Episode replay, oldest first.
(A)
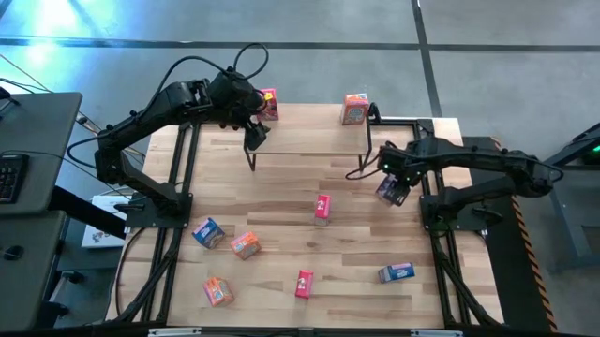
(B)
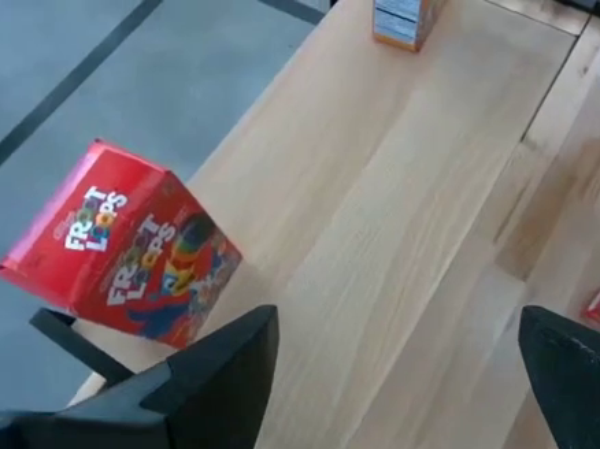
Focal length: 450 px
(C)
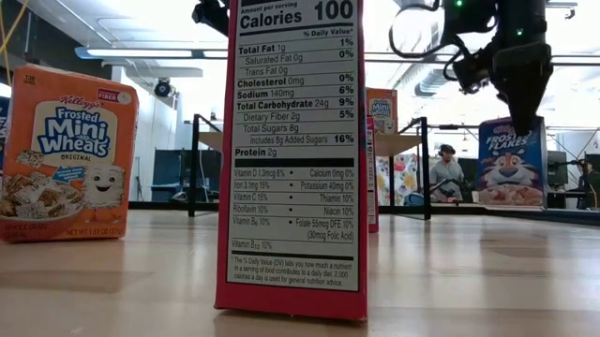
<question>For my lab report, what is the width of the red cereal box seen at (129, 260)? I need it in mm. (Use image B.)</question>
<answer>73 mm</answer>
